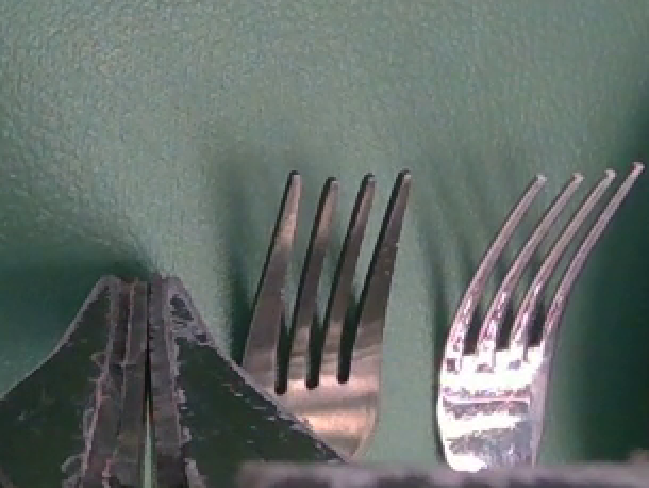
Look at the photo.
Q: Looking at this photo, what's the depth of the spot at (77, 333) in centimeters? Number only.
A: 10.9
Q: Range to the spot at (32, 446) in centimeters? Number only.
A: 7.5
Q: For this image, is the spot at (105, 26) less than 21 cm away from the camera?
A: Yes
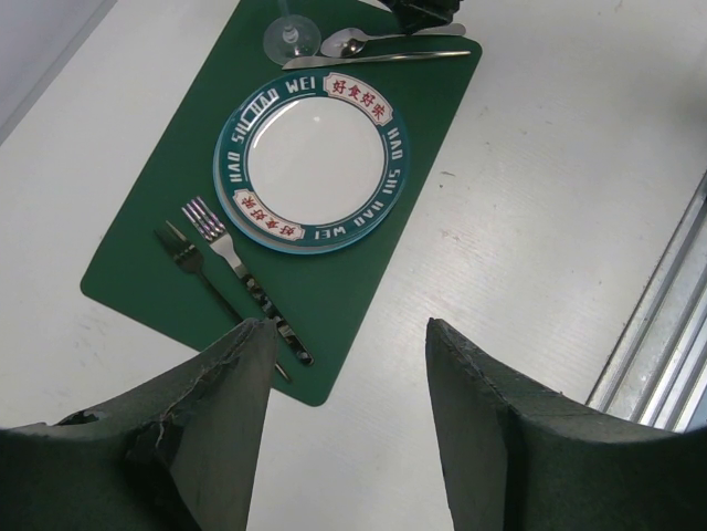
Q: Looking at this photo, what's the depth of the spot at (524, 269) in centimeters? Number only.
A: 49.3
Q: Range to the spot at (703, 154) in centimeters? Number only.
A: 51.7
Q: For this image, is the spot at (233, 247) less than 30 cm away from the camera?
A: No
